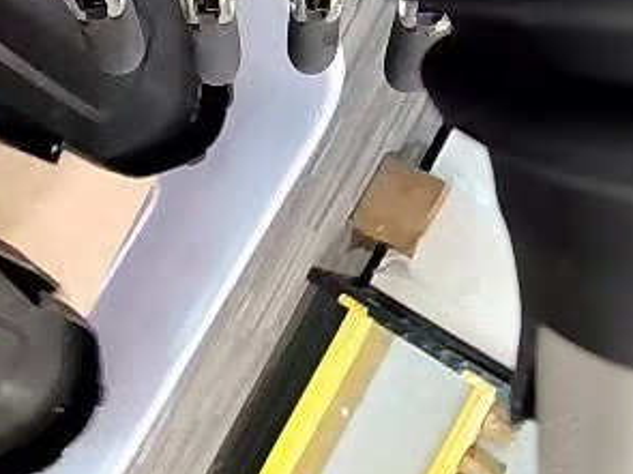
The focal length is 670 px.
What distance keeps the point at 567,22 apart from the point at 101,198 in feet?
1.298

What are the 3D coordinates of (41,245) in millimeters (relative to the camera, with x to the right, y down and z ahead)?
(-163, 5, 385)

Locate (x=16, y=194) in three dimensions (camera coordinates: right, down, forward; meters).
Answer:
(-0.165, -0.024, 0.355)

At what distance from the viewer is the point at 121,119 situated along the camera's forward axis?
0.385 m

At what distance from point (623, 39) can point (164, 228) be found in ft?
1.503

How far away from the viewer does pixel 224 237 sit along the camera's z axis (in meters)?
0.484

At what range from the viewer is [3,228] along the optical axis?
35.4 cm

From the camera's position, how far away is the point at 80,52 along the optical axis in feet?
1.102

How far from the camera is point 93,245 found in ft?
1.393

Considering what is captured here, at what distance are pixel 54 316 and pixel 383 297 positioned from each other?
3.660ft

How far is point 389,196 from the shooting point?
1423 mm

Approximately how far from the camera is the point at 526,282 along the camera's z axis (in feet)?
0.239

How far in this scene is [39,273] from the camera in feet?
1.195

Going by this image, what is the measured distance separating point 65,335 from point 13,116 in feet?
0.457

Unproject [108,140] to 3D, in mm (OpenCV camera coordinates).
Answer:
(-125, -58, 391)

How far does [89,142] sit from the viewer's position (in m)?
0.381
